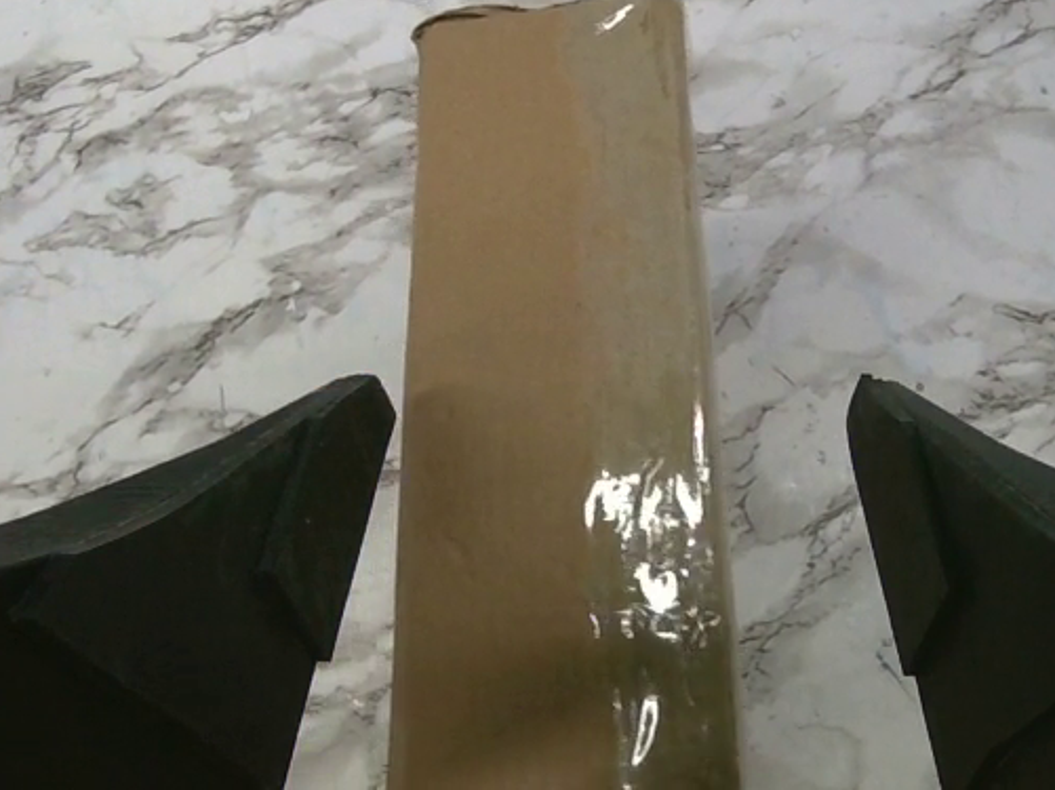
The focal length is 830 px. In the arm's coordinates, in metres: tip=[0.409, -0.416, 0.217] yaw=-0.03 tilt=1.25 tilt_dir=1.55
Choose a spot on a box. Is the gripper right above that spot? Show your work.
Box: at (565, 654)
Spot straight below the gripper: (619, 411)
Offset right in the picture: about -0.009 m
Offset up in the picture: about -0.042 m
Picture right, in the arm's axes = (cos(yaw), sin(yaw)) = (cos(-0.03), sin(-0.03)) = (1.000, -0.030)
Picture up, in the arm's axes = (-sin(yaw), cos(yaw)) = (0.030, 1.000)
Move = offset right * picture right + offset up * picture up = -0.009 * (1.000, -0.030) + (-0.042) * (0.030, 1.000) = (-0.010, -0.042) m
New position = tip + move = (0.409, -0.416) + (-0.010, -0.042) = (0.399, -0.458) m
Distance to move = sqrt((-0.010)^2 + (-0.042)^2) = 0.043 m
Lined up (within 0.02 m)? 0.043 >= 0.02, so no
